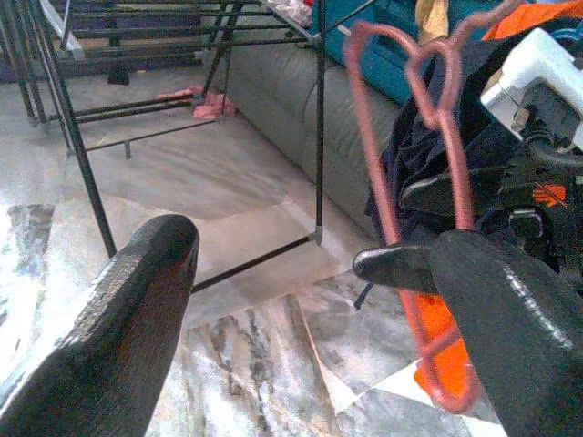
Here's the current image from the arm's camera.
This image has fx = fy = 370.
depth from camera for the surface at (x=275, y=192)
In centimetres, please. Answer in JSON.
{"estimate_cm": 117.9}
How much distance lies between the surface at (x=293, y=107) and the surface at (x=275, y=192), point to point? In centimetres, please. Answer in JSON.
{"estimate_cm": 26.6}
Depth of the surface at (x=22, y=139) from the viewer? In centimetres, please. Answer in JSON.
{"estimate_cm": 111.4}
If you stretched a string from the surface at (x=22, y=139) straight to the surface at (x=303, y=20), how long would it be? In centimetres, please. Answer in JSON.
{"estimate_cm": 91.5}
